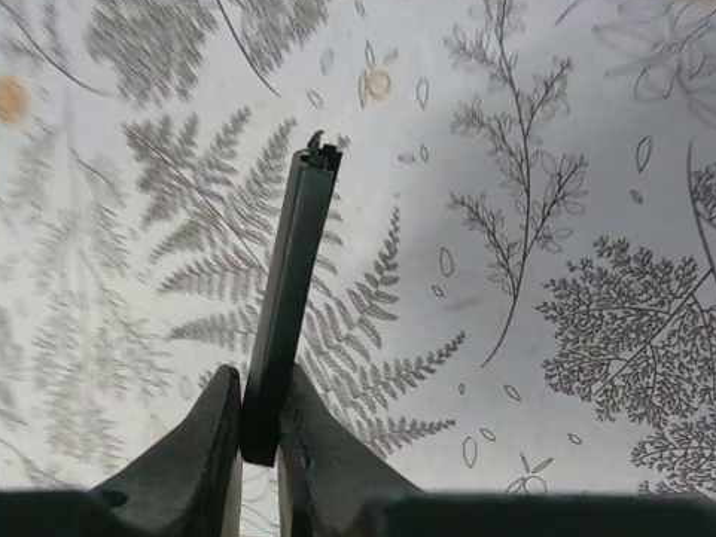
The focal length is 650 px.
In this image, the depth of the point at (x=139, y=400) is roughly 0.247 m.
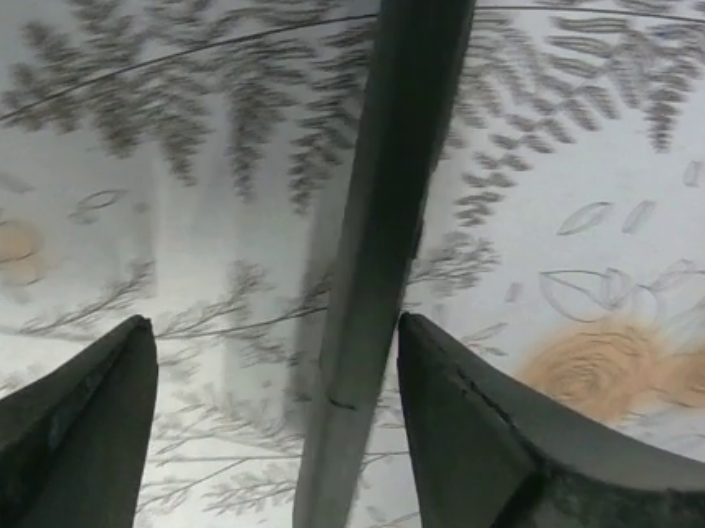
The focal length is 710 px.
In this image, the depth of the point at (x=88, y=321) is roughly 0.158 m.
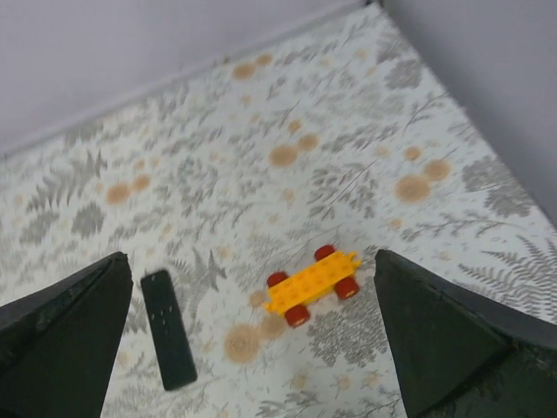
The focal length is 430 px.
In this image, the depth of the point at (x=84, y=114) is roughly 0.751 m.
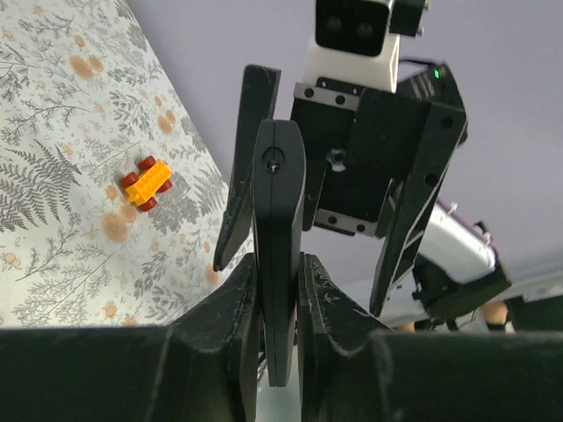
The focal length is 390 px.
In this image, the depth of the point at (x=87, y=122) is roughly 0.577 m.
